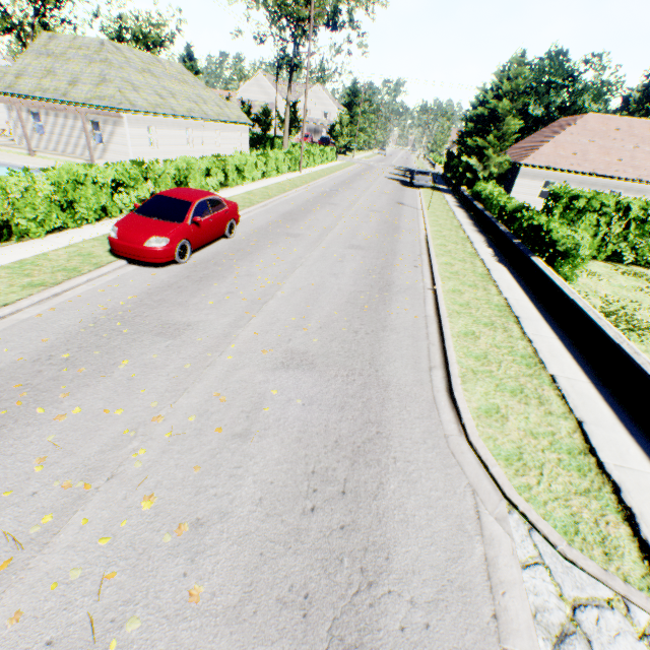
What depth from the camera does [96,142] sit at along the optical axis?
79.8ft

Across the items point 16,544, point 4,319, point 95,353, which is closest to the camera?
point 16,544

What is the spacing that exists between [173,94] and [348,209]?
71.7 feet

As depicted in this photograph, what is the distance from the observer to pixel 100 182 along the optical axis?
1235 cm

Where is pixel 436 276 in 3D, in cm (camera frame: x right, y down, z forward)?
(377, -164, 1103)

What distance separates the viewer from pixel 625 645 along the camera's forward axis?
3.11m

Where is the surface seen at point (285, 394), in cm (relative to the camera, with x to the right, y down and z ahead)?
(-66, 118, 550)

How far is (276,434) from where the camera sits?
15.6 ft

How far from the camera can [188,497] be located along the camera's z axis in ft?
12.6

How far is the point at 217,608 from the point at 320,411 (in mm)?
2726

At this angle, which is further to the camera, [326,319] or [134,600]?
[326,319]

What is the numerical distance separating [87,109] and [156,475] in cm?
2783

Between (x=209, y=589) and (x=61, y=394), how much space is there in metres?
3.73

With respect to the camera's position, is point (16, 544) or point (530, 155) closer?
point (16, 544)

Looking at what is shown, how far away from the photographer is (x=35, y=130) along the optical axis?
2453 cm

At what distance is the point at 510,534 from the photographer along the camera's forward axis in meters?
3.91

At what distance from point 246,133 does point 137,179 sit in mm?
31803

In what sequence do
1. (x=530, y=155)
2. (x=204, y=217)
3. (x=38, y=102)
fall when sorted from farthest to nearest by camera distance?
(x=530, y=155), (x=38, y=102), (x=204, y=217)

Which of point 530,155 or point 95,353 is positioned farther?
point 530,155

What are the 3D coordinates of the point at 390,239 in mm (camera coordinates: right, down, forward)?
(3000, -3930, 14883)

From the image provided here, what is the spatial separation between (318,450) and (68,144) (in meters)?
31.6

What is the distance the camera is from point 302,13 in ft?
109

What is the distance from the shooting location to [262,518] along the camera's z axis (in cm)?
373
